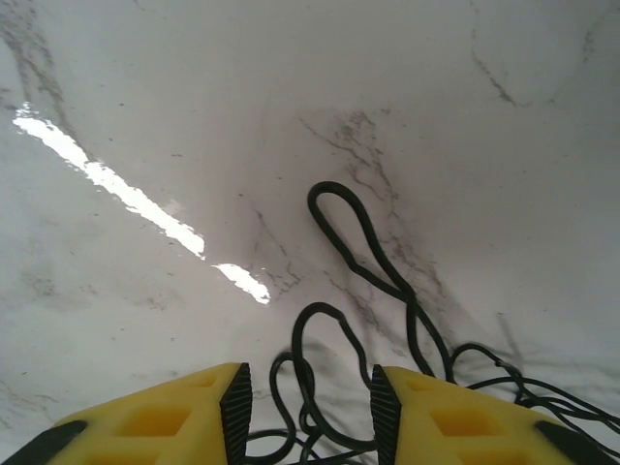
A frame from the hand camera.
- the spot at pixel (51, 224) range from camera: 106 millimeters.
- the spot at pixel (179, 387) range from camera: 76 millimeters.
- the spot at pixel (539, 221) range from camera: 116 millimeters.
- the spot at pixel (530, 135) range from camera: 104 millimeters.
